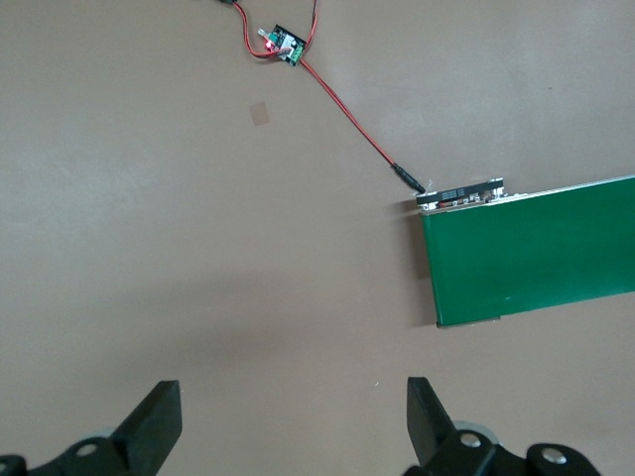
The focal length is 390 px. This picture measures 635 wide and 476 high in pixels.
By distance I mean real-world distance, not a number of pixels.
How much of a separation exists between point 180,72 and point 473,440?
570mm

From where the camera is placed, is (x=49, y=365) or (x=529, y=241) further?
(x=49, y=365)

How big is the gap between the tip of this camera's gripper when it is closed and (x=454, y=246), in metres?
0.38

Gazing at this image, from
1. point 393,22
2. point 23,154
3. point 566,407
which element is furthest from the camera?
point 566,407

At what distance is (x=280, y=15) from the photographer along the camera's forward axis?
1.705 feet

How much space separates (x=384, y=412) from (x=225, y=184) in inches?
16.66

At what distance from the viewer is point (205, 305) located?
580mm

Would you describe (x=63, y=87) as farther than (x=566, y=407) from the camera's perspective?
No

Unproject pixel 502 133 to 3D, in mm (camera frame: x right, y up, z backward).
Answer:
(255, 153, -536)

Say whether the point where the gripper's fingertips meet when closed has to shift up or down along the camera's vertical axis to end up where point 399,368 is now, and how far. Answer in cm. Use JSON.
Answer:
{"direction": "down", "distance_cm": 13.1}

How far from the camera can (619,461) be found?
602 mm

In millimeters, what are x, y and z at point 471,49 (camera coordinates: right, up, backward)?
(206, 264, -520)

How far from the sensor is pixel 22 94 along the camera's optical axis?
541 millimetres

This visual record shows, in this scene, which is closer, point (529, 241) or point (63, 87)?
point (529, 241)

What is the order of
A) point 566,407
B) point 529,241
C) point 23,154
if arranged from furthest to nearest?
point 566,407 > point 23,154 > point 529,241

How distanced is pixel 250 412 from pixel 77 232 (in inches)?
14.92

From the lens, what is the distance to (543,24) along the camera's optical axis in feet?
1.69

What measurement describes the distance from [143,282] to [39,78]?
0.32m

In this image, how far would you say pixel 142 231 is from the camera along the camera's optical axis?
56.6cm

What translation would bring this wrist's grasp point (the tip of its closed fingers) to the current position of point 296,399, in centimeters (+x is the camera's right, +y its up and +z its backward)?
(-2.8, -18.3, -43.4)

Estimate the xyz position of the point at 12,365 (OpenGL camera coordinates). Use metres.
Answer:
(-0.483, -0.193, -0.598)

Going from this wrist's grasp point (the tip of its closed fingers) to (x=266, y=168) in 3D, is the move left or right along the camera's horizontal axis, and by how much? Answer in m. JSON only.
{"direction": "left", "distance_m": 0.067}

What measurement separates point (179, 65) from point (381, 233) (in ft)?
1.21

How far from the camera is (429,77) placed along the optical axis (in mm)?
527

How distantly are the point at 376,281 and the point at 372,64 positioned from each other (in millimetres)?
305

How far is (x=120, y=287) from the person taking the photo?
1.897ft

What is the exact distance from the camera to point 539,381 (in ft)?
1.92
